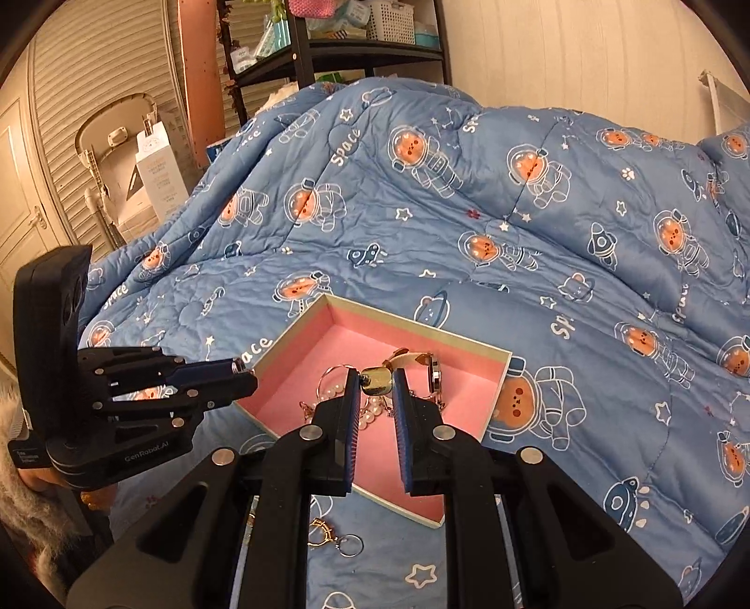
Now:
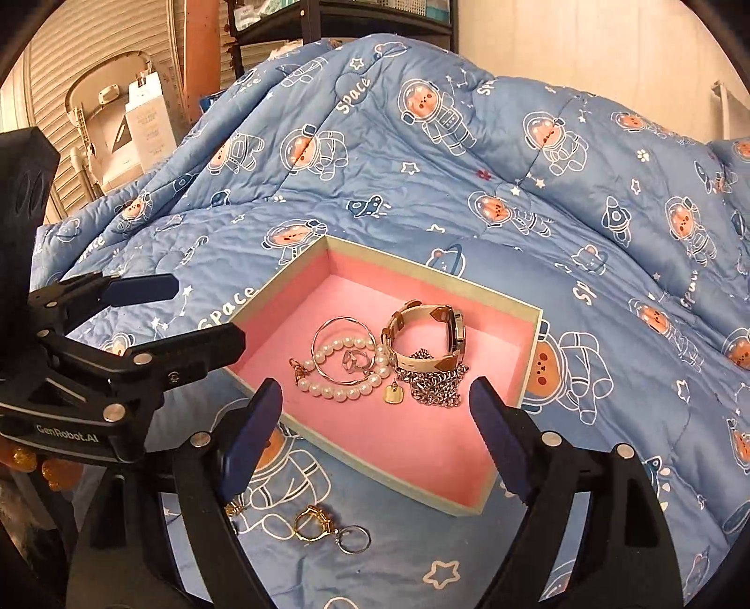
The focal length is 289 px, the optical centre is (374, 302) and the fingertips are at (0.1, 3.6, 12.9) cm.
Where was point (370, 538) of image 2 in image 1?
[363, 544]
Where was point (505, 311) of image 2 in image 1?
[479, 355]
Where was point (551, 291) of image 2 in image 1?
[529, 329]
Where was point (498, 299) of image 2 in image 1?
[472, 346]
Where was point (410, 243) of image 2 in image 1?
[403, 290]
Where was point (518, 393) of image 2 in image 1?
[484, 426]
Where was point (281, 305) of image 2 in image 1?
[291, 355]
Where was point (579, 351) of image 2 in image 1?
[553, 384]
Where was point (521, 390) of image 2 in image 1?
[486, 423]
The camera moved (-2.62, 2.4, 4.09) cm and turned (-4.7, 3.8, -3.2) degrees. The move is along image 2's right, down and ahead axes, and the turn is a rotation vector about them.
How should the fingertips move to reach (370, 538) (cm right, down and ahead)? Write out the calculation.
Match in image 1: (363, 544)
Lens distortion: too large to triangulate
Depth ≈ 13.1 cm
Right of the camera ≈ -0.3 cm
Down from the camera ≈ 14.3 cm
Offset = (right, down, depth) - fingertips = (-0.3, 14.3, 13.1) - (0.1, 3.6, 12.9) = (-0.4, 10.7, 0.2) cm
Is that point where the fingertips would close? no
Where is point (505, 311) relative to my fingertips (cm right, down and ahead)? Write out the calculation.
Match in image 1: (479, 355)
Lens distortion: small
Corrected for the turn = (479, 355) rotated by (4.7, -3.8, 3.2) degrees = (454, 335)
Shift in x = 454 - 505 = -51 px
Pixels from centre = 454 - 374 = 80 px
Depth = (focal length × move right - pixels from centre × move ahead) / shift = (289 × (-2.62) - 80 × 4.09) / (-51) = (-757.18 - 327.2) / (-51) = -1084.38 / (-51) = 21.3 cm
Right of the camera ≈ 10.3 cm
Down from the camera ≈ 0.8 cm
Offset = (right, down, depth) - fingertips = (10.3, 0.8, 21.3) - (0.1, 3.6, 12.9) = (10.2, -2.8, 8.4) cm
Is that point where the fingertips would close? no
